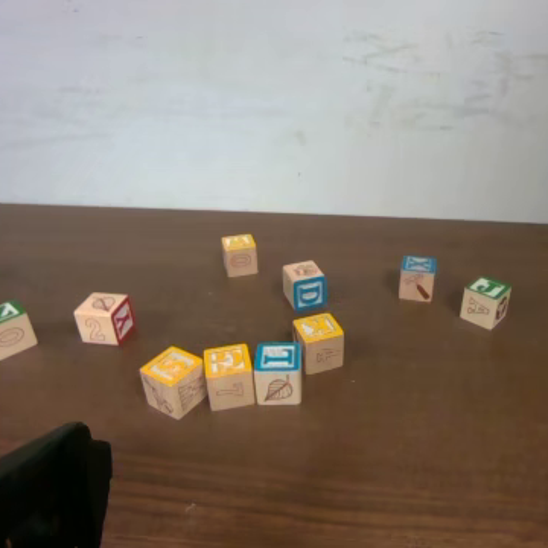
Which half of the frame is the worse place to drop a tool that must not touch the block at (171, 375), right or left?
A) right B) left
B
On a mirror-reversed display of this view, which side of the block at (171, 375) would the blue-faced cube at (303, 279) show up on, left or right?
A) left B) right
A
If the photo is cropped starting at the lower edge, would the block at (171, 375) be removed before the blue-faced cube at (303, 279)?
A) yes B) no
A
